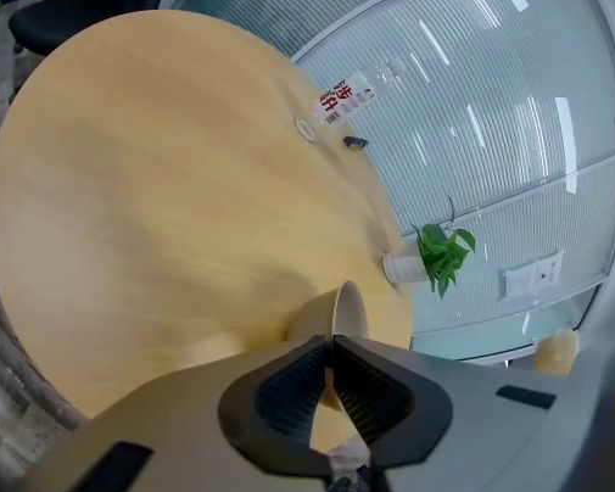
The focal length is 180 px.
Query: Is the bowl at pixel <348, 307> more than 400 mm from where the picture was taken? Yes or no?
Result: no
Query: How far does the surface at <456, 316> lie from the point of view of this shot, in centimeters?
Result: 106.7
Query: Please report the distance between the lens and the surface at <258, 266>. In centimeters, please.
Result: 18.2
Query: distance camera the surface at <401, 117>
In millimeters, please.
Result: 659
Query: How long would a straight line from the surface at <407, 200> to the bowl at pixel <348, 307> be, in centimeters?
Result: 87.3
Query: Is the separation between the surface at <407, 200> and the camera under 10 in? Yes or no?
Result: no
